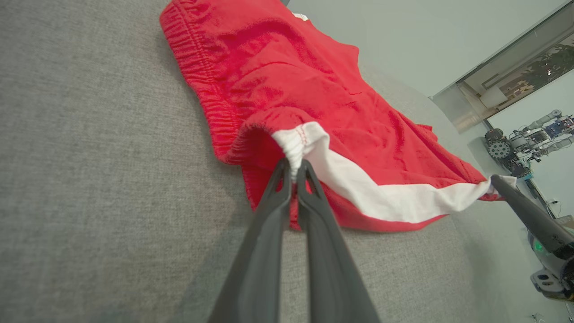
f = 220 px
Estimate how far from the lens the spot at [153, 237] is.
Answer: It's about 0.09 m away.
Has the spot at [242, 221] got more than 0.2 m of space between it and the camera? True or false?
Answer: false
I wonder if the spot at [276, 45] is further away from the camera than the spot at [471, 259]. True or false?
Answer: false
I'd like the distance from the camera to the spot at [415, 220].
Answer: 0.19 m, roughly.
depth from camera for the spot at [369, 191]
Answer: The camera is 0.14 m from the spot at [369, 191].
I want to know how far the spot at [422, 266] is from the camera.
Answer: Depth: 0.18 m.
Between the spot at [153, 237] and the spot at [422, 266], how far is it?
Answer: roughly 0.20 m
